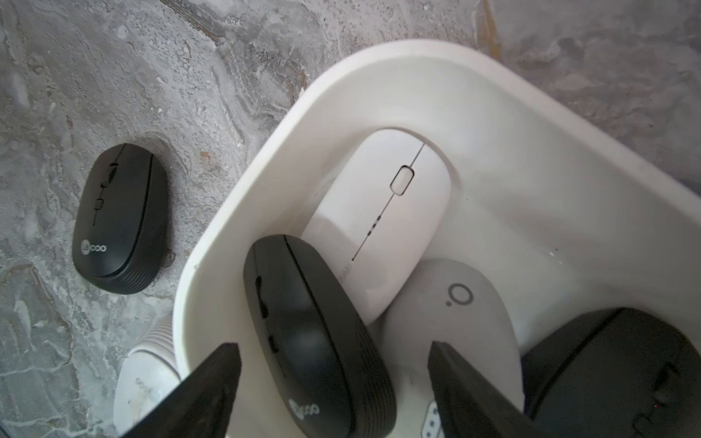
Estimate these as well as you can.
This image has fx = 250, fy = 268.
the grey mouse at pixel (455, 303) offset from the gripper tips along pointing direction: 2 cm
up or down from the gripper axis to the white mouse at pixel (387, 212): up
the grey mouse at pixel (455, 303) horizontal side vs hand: right
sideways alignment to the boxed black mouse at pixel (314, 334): left 1 cm
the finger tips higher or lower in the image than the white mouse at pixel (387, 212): lower
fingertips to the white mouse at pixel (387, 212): 6 cm
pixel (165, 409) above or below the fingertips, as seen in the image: below
